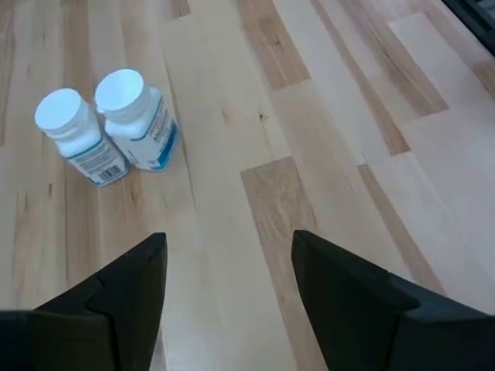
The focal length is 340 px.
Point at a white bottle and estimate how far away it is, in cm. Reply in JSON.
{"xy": [65, 117], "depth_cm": 24.6}
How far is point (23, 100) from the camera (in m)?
0.395
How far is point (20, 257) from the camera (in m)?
0.300
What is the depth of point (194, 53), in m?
0.362
